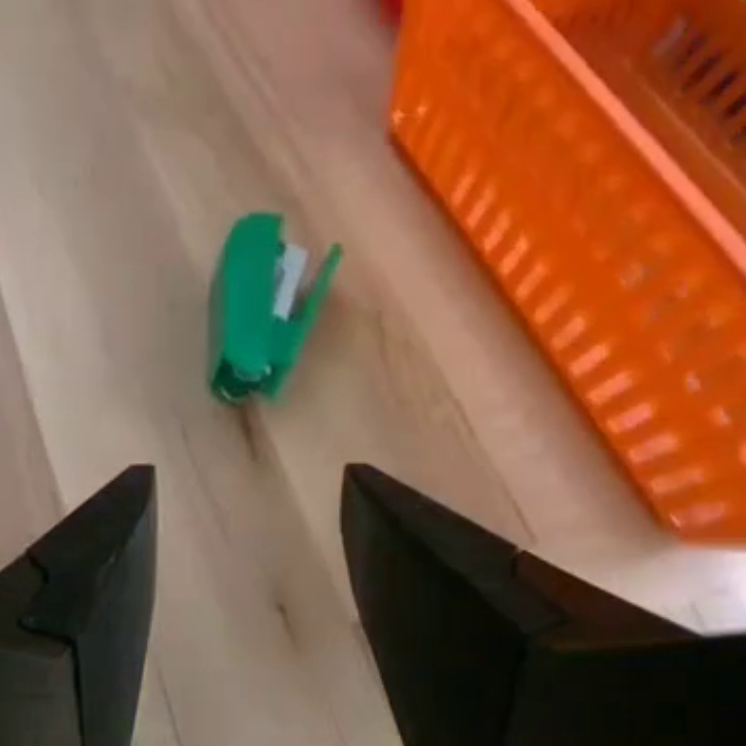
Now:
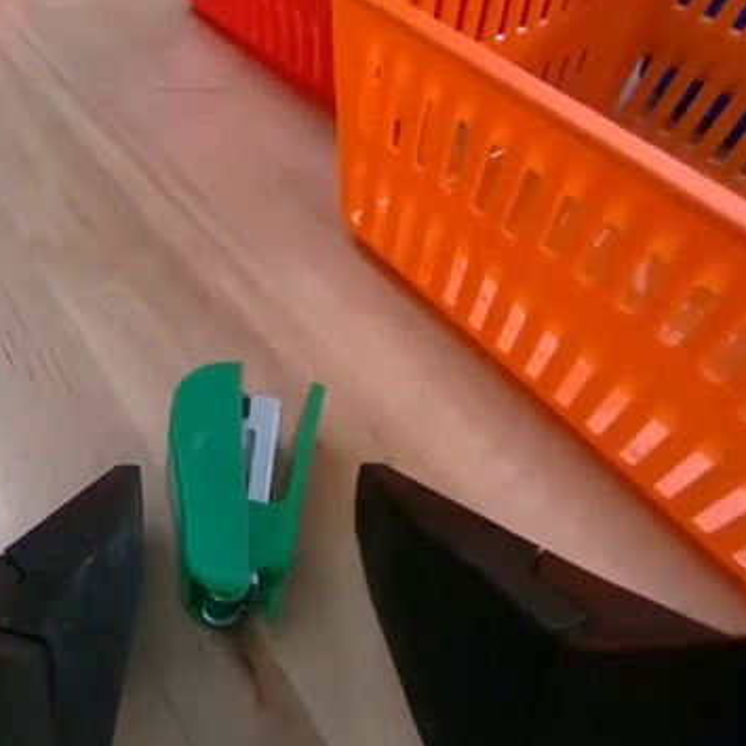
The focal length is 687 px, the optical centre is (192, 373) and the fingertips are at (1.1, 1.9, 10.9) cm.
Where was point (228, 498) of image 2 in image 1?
[259, 311]
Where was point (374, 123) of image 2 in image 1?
[428, 37]
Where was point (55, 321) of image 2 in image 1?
[136, 154]
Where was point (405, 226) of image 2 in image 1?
[434, 133]
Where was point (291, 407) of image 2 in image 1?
[315, 259]
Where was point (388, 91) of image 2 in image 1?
[446, 12]
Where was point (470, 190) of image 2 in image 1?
[493, 114]
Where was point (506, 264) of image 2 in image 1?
[505, 179]
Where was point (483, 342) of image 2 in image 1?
[474, 239]
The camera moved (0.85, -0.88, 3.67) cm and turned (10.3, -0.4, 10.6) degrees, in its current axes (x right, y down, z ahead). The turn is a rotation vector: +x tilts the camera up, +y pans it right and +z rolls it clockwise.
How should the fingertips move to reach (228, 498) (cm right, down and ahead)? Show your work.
In image 1: (259, 311)
Lens distortion: small
Without the rotation = (259, 311) rotated by (-10.3, 0.4, -10.6) degrees = (263, 422)
Shift in y = 422 - 498 = -76 px
Pixels from centre = 422 - 373 = 49 px
Depth = (focal length * move down - pixels from centre * move ahead) / shift = (687 * (-0.88) - 49 * 3.67) / (-76) = (-604.56 - 179.83) / (-76) = -784.39 / (-76) = 10.3 cm
Right of the camera = (x - centre x) * depth / focal length = (228 - 192) * 10.3 / 687 = 0.5 cm
Down from the camera = (y - centre y) * depth / focal length = (498 - 373) * 10.3 / 687 = 1.9 cm
Offset = (right, down, depth) - fingertips = (0.5, 1.9, 10.3) - (1.1, 1.9, 10.9) = (-0.6, 0.0, -0.6) cm
Would the fingertips close on that exact spot? yes
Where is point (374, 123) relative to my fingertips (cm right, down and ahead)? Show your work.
In image 1: (428, 37)
Lens distortion: small, but the point shifts too little to triangulate reliably
Estimated depth: about 12.4 cm
Right of the camera = (x - centre x) * depth / focal length = (374 - 192) * 12.4 / 687 = 3.3 cm
Down from the camera = (y - centre y) * depth / focal length = (123 - 373) * 12.4 / 687 = -4.5 cm
Offset = (right, down, depth) - fingertips = (3.3, -4.5, 12.4) - (1.1, 1.9, 10.9) = (2.2, -6.4, 1.5) cm
Would the fingertips close on that exact spot? no
